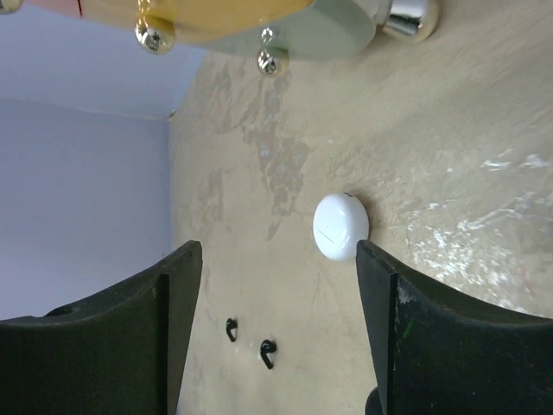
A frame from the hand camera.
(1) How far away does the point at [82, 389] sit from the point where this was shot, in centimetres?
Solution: 6.3 centimetres
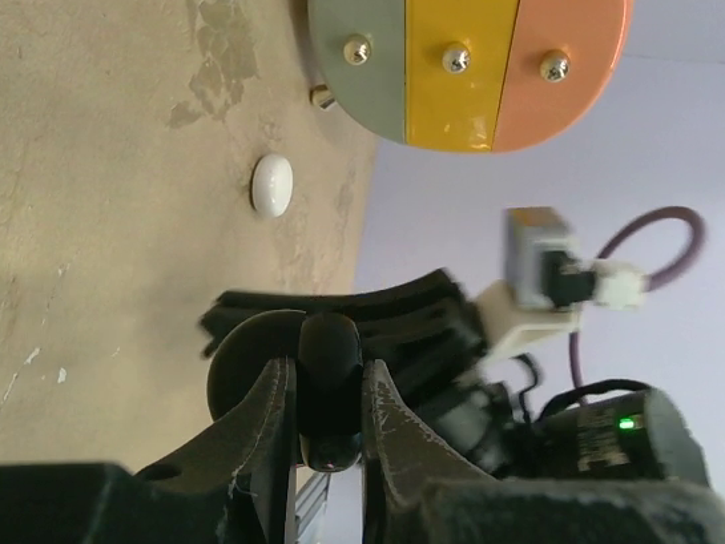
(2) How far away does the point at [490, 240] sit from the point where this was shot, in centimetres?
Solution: 83.7 centimetres
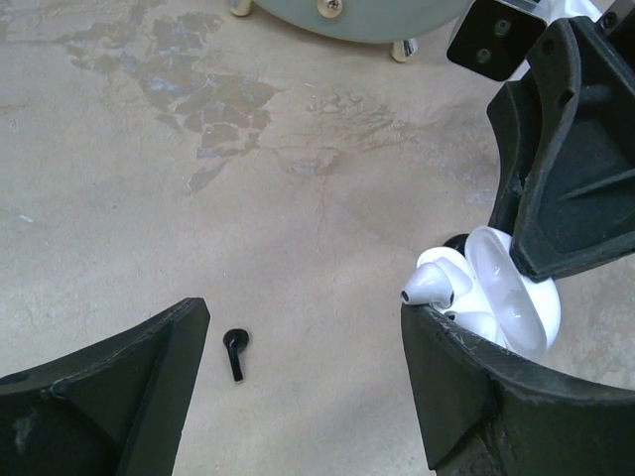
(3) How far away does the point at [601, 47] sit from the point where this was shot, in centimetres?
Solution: 15.4 centimetres
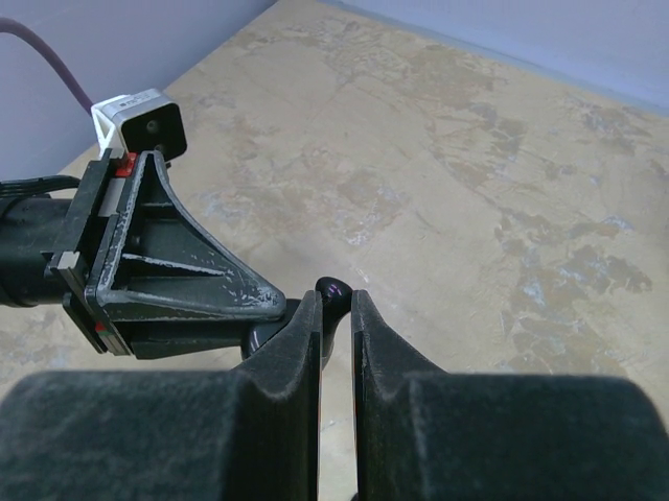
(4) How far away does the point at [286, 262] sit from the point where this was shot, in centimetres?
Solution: 39.1 centimetres
